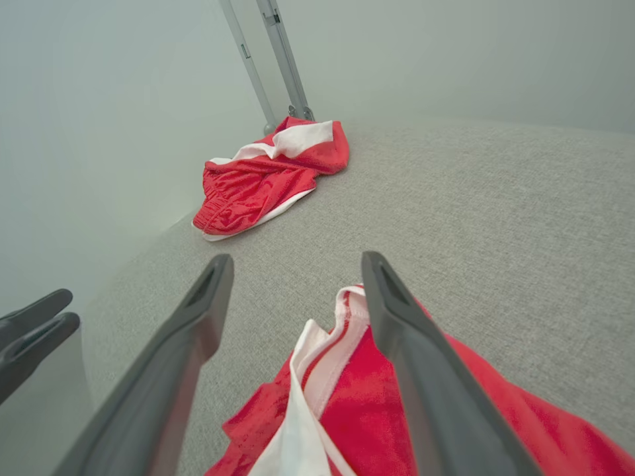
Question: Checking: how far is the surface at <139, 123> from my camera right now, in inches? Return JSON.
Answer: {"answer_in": 27.5}

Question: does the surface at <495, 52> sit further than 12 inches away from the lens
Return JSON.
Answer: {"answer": true}

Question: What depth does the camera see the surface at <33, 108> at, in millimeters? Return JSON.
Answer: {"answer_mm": 544}

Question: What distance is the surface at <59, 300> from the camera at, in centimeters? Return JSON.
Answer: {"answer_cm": 18.3}

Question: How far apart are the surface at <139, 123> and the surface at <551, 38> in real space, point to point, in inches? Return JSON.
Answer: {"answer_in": 30.9}

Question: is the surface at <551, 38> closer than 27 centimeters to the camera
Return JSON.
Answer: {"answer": false}

